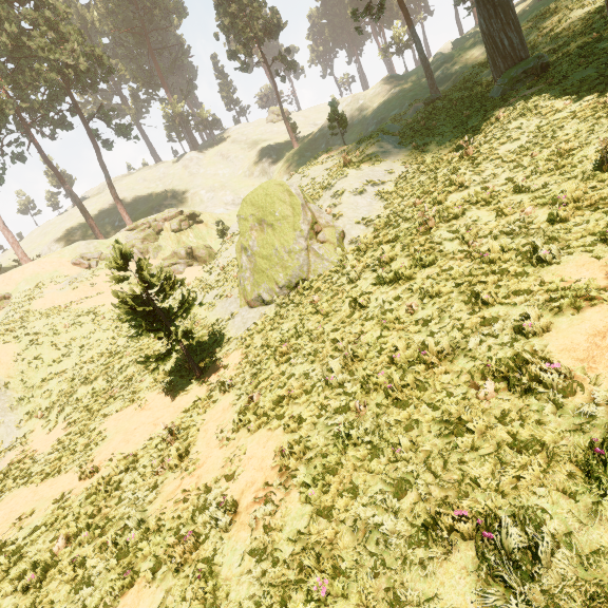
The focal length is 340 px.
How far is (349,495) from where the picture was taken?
5.30 meters

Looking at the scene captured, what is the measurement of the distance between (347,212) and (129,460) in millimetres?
12995

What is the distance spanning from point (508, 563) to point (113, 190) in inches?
2096

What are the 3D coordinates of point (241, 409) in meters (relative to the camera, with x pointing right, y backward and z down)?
(-1.90, -10.08, 3.15)

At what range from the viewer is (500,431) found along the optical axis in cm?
483

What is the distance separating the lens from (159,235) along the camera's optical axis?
38.3 metres

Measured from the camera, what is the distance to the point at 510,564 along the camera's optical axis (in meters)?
3.57

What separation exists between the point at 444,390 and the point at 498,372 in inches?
35.2

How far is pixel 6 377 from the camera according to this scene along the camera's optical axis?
18570mm

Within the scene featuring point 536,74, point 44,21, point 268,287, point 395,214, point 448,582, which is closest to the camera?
point 448,582

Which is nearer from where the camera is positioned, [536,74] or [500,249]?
[500,249]

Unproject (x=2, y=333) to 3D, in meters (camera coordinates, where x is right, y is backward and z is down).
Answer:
(-18.29, -19.82, 1.75)

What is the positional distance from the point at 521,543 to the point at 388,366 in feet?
13.7

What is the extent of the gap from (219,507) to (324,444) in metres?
2.35

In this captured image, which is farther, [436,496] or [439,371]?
[439,371]

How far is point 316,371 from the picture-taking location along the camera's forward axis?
923cm

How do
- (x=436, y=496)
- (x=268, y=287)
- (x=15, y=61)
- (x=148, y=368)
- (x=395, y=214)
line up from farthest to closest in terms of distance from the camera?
(x=15, y=61), (x=148, y=368), (x=268, y=287), (x=395, y=214), (x=436, y=496)

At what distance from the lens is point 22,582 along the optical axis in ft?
23.2

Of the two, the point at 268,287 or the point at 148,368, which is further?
the point at 148,368

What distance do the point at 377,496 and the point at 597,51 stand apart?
22.6 m

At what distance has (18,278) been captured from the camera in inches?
1230

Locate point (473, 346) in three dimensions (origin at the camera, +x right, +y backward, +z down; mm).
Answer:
(3177, -6486, 803)

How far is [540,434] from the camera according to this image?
444cm
